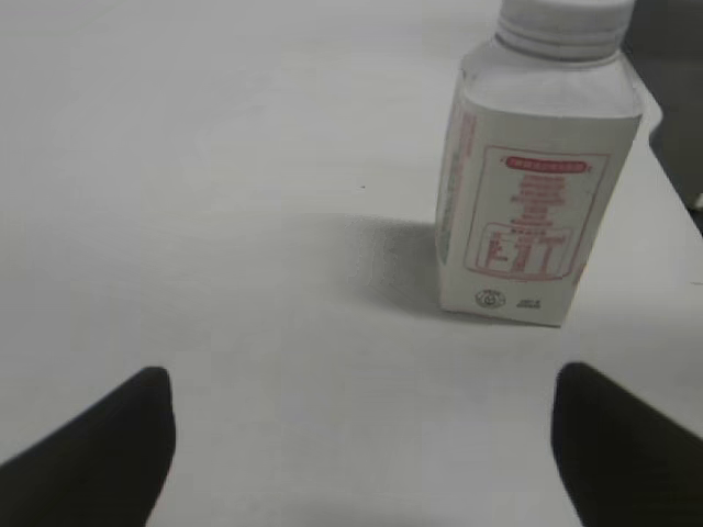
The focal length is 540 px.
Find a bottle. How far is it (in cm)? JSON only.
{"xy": [547, 104], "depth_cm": 15.7}
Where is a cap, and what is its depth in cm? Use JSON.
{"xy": [562, 30], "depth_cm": 15.1}
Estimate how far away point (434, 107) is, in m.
0.353
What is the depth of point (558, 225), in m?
0.179
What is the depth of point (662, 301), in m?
0.225
